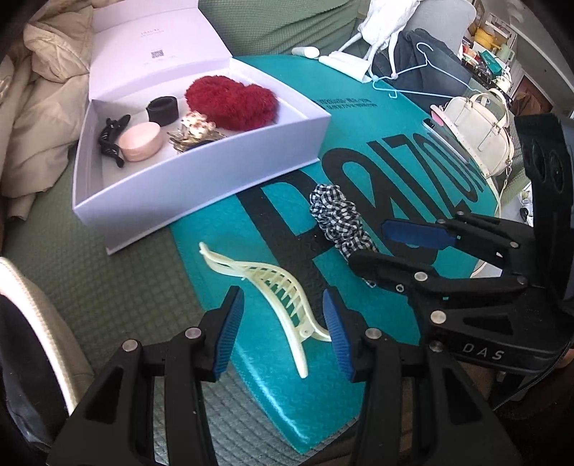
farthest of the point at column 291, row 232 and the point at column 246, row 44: the point at column 246, row 44
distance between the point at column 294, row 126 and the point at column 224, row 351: 7.6 inches
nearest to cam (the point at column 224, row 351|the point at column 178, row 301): the point at column 224, row 351
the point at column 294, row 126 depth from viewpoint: 7.6 inches
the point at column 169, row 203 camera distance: 6.8 inches
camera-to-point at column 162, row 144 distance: 9.4 inches
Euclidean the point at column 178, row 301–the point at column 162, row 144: 7.9 inches
